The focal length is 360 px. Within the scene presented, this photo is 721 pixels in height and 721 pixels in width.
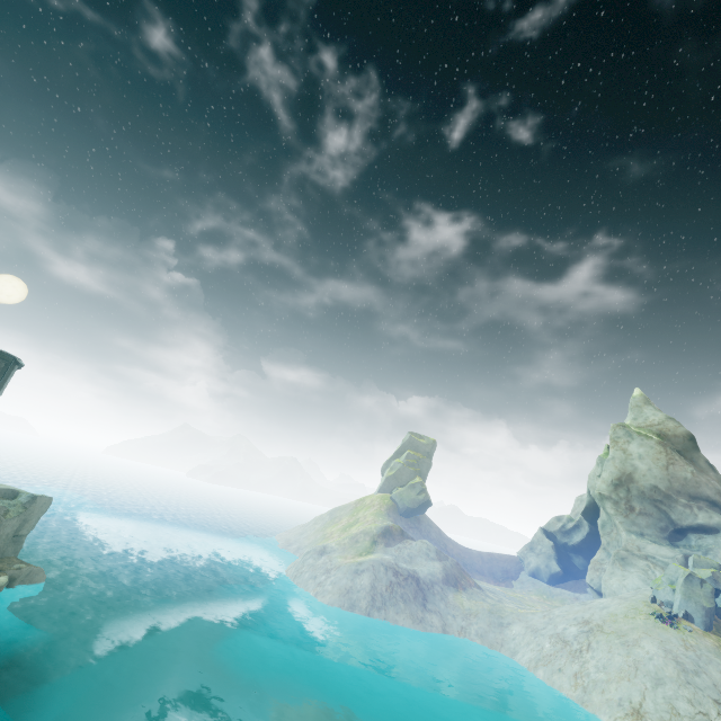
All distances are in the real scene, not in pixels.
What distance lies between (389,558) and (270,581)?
59.8 ft

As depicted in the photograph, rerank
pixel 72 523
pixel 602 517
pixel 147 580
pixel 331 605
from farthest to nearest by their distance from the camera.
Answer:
pixel 72 523 → pixel 147 580 → pixel 602 517 → pixel 331 605

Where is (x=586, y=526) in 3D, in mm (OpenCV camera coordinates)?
(35753, 26302, 57062)

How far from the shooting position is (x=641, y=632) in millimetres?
29141

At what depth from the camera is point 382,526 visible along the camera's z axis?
49656 millimetres

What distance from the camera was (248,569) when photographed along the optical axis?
56344mm

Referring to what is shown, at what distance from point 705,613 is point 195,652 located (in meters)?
43.9

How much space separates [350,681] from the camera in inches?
1115

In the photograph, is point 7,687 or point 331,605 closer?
point 7,687

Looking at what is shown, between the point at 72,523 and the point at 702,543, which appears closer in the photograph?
the point at 702,543

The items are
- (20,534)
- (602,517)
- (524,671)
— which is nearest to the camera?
(20,534)

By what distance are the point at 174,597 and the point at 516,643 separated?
135ft

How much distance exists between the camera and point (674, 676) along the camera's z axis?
25.5 metres

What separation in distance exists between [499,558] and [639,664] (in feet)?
128

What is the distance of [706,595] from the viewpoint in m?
30.6

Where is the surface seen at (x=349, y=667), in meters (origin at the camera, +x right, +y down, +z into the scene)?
(-0.87, 24.95, 29.30)

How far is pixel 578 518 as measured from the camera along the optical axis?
5938cm

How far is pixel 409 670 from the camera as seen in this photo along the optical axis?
29469mm

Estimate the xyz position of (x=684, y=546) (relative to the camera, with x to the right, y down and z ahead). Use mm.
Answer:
(35825, 20623, 39875)

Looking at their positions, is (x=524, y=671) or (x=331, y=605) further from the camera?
(x=331, y=605)

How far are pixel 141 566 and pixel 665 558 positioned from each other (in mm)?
71419

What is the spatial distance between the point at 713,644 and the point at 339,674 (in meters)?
29.2

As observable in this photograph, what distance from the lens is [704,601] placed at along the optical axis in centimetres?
3031
